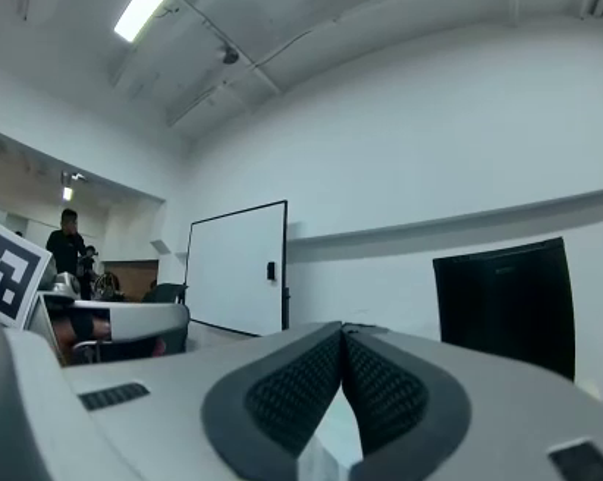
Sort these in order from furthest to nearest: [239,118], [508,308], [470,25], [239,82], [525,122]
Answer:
[239,118] > [239,82] > [470,25] > [525,122] > [508,308]

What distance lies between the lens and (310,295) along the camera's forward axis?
5.208ft

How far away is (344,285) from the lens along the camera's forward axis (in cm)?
144.5

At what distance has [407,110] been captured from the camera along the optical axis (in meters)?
1.198

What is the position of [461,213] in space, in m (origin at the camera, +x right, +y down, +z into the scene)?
(0.827, -0.125, 0.954)

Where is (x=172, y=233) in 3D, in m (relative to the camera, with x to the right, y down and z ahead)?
(-1.616, -0.052, 2.653)

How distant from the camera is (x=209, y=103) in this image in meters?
2.259

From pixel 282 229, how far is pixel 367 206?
557mm

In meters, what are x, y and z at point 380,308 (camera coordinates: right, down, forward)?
(0.471, 0.428, 1.276)

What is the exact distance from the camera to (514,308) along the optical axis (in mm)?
433

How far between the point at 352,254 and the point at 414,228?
0.440 m

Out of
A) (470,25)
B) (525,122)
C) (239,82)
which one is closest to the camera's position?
(525,122)

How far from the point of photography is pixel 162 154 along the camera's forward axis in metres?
2.601

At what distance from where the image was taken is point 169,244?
2.606 metres

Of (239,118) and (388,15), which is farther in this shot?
(239,118)

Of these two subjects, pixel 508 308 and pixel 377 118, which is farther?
pixel 377 118

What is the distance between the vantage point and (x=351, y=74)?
1.528 meters

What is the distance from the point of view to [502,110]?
83.0 centimetres

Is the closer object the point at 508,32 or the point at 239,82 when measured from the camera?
the point at 508,32

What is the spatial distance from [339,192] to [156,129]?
2.703 meters

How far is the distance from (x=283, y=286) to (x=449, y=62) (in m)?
1.943

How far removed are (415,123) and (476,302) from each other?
116.1cm

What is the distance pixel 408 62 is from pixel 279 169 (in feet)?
4.466
